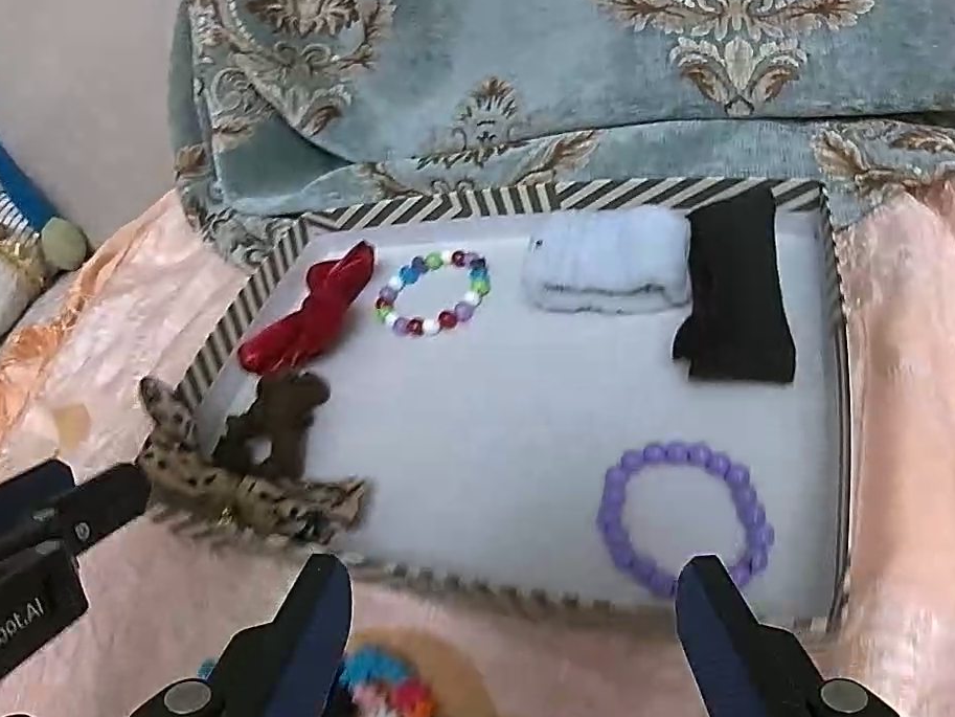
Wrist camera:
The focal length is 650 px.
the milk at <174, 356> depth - milk not found
